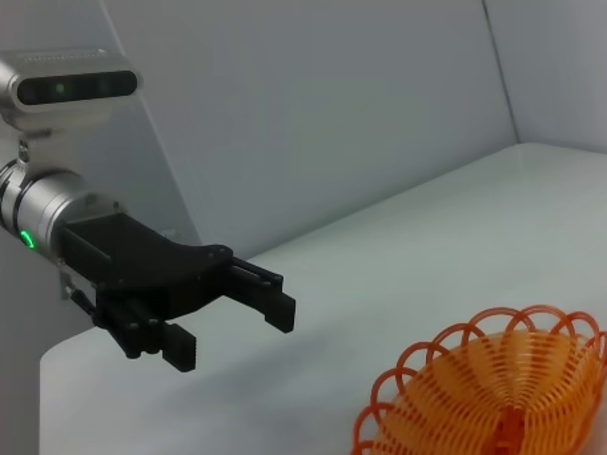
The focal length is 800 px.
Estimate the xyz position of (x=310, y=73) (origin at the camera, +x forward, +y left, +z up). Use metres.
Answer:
(0.896, -0.008, 0.170)

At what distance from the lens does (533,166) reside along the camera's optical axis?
2.857 ft

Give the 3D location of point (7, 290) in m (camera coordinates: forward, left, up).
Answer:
(1.209, 0.441, -0.095)

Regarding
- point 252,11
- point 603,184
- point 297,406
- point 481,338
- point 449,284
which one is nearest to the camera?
point 481,338

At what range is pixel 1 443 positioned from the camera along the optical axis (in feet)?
4.134

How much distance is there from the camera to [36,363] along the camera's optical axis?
1248 millimetres

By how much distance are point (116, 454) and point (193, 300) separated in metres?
0.178

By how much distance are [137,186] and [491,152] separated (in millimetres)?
533

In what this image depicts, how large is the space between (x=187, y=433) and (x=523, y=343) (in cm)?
24.9

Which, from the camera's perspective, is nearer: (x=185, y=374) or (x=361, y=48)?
(x=185, y=374)

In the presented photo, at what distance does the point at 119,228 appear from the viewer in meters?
0.511

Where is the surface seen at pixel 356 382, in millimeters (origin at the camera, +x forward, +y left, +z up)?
(562, -37, -109)

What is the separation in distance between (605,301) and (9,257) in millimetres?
909

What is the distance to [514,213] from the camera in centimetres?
75.8

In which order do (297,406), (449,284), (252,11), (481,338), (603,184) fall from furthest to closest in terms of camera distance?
(252,11), (603,184), (449,284), (297,406), (481,338)

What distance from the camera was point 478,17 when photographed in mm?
938

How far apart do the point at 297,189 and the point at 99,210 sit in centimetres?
41.4

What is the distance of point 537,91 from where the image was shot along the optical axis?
2.959 feet

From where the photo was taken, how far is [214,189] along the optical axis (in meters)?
0.892

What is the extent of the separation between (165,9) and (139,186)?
16.65 inches

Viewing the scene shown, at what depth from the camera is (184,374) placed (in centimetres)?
67.2

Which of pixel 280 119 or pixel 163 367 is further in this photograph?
pixel 280 119
